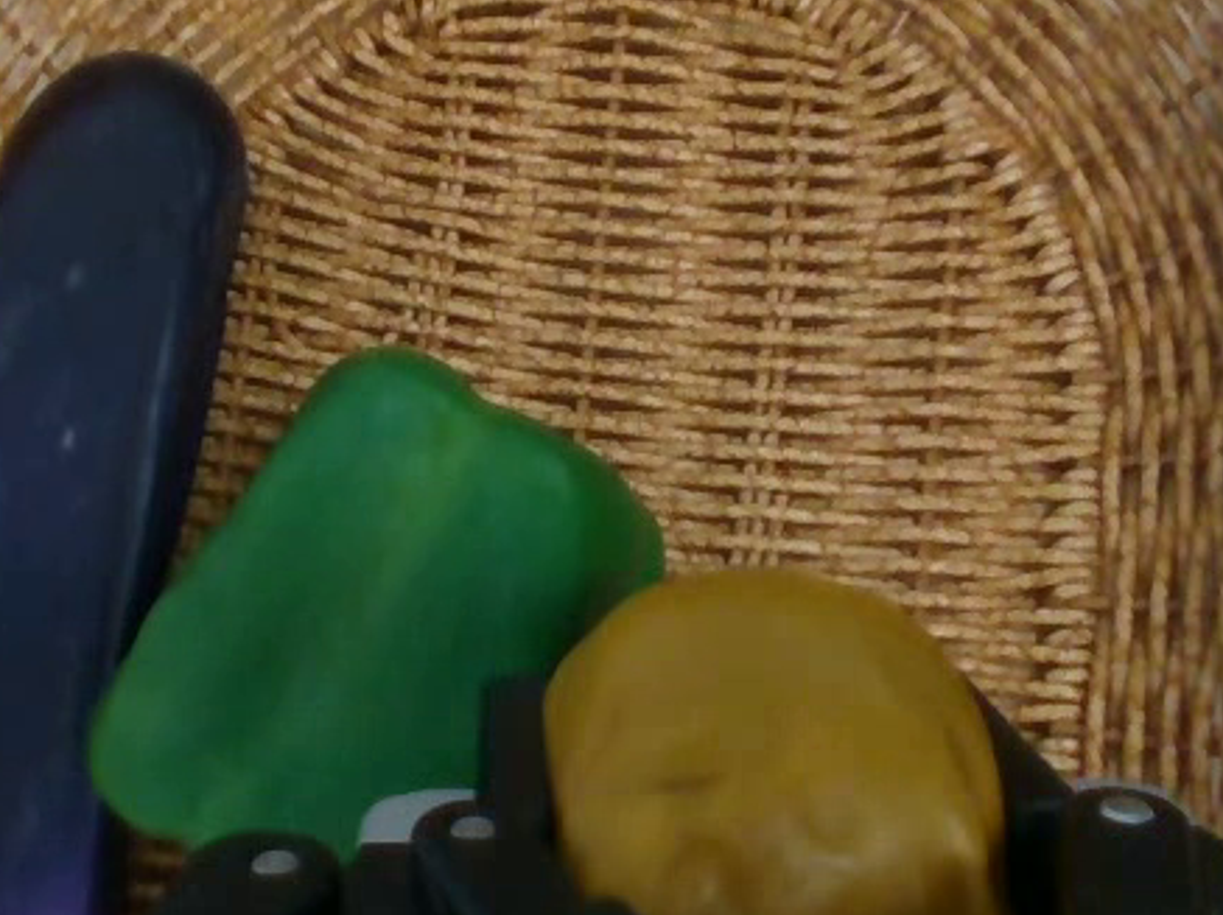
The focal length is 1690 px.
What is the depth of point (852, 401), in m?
0.255
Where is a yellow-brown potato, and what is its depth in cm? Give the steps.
Location: (776, 773)
Opposite edges: (561, 828), (994, 776)
Size in the image = sqrt((994 - 561)^2 + (828 - 776)^2) = 436 px
Real size ≈ 4.0 cm
Distance = focal length * real size / size in the image = 1690 * 4.0 / 436 = 15.5 cm
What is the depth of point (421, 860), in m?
0.142
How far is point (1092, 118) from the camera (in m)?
0.251
